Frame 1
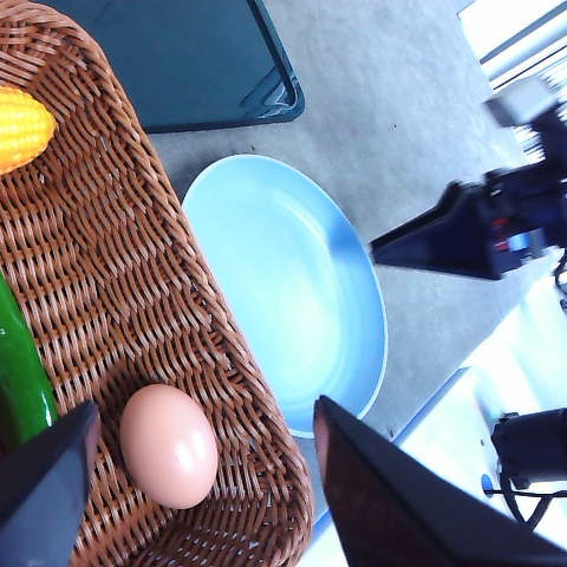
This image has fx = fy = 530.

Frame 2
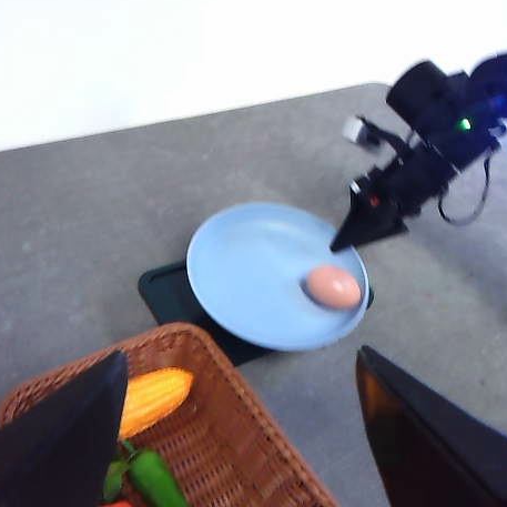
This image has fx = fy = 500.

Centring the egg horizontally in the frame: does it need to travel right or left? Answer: Left
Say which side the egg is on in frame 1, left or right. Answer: Left
